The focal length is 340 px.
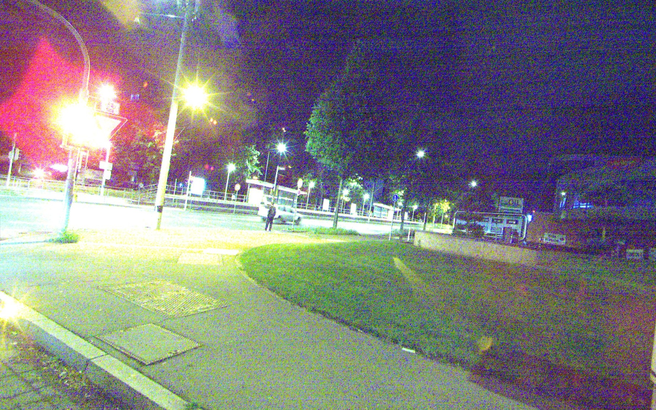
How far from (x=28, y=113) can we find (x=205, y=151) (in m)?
25.1

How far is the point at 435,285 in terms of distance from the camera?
18.8ft

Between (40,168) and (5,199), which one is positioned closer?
(5,199)

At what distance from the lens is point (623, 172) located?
41596 mm

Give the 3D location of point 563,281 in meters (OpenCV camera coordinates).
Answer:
(4.26, 1.18, 6.14)

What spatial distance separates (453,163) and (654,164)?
21829 mm

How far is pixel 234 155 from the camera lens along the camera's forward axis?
55661 millimetres

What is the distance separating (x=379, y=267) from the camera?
6.61 m

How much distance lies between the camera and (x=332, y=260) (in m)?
7.38

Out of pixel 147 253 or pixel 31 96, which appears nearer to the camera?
pixel 147 253

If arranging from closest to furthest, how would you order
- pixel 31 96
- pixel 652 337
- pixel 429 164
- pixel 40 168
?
pixel 652 337
pixel 429 164
pixel 31 96
pixel 40 168

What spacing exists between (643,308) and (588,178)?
51501mm

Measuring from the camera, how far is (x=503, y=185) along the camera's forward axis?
78.9m

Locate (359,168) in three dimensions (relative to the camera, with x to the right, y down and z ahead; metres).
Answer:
(2.14, -3.06, 23.63)

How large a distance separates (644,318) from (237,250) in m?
8.82

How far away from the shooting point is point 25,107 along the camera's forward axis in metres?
41.1

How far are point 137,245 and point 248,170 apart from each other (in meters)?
48.0

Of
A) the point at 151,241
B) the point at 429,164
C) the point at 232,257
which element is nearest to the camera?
the point at 232,257

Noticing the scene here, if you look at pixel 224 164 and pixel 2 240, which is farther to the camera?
pixel 224 164

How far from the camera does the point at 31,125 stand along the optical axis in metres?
41.3

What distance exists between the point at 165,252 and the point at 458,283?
6.79 meters

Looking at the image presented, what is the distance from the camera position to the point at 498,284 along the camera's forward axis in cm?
586

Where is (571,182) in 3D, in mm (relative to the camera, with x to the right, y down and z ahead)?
(35642, -4421, 49647)
